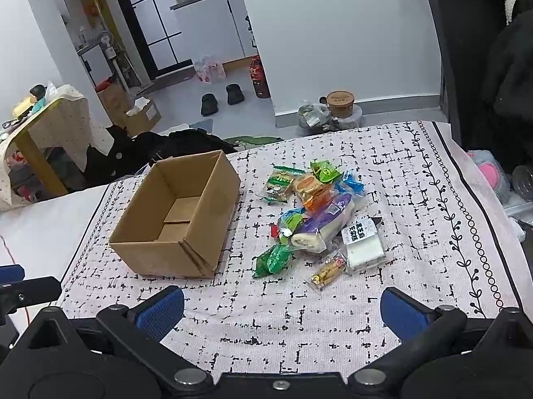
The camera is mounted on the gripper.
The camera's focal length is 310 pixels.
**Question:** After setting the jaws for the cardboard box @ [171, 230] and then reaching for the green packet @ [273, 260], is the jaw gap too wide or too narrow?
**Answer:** too wide

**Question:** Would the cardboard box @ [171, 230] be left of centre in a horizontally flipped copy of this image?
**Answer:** no

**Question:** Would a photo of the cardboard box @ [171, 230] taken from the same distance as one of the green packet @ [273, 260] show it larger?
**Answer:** yes

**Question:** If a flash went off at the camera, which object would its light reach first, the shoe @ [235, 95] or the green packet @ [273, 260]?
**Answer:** the green packet

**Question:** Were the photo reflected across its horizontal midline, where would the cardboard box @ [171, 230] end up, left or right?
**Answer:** left

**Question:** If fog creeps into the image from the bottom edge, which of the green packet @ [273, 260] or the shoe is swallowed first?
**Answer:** the green packet

